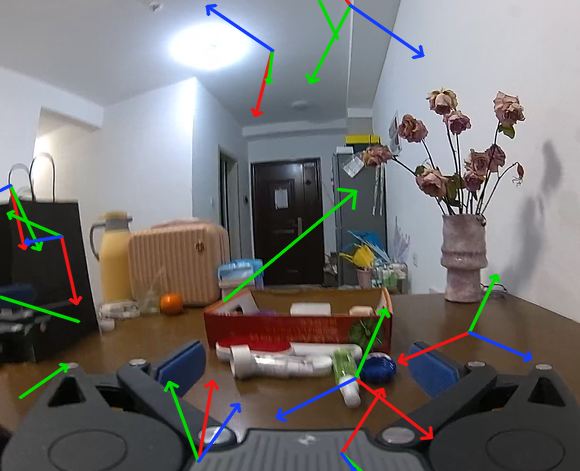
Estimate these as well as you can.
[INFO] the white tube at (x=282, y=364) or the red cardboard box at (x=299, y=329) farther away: The red cardboard box
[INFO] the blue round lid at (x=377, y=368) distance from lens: 0.37 m
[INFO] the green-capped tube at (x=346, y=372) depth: 0.36 m
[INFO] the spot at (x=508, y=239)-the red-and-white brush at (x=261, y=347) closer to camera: The red-and-white brush at (x=261, y=347)
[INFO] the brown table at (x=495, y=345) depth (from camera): 0.43 m
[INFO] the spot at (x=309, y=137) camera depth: 4.96 m
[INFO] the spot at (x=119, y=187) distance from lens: 3.12 m
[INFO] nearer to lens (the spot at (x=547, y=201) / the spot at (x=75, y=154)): The spot at (x=547, y=201)
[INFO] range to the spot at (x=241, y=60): 2.78 m
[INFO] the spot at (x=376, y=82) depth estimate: 2.99 m
